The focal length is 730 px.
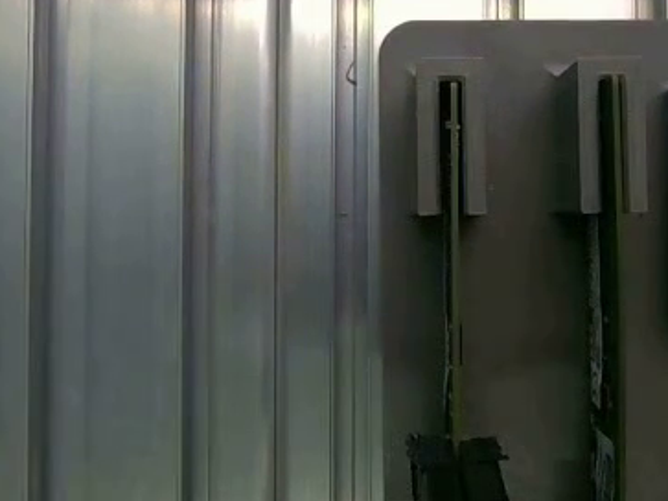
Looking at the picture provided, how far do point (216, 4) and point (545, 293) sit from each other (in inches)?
4.51

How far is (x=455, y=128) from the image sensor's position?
0.158m

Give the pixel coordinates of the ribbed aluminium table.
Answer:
[111, 201]

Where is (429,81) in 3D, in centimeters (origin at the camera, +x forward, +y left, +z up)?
(15.9, -2.1, 3.8)

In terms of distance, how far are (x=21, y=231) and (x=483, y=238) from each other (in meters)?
0.120

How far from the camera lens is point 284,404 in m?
0.196

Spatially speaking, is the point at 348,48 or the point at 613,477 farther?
the point at 348,48

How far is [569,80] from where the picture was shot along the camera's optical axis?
162 mm

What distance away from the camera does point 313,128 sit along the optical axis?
192 millimetres

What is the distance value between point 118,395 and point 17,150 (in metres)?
0.069

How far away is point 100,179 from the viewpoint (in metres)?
0.196

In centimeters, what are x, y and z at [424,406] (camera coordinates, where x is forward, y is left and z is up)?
(18.5, -2.3, -3.9)

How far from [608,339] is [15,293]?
15.0cm

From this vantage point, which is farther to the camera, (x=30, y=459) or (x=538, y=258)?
(x=30, y=459)

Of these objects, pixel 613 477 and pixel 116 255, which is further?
pixel 116 255

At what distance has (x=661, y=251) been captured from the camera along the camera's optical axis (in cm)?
17.5

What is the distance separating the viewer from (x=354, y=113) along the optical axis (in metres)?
0.190

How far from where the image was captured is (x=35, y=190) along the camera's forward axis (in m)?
0.198
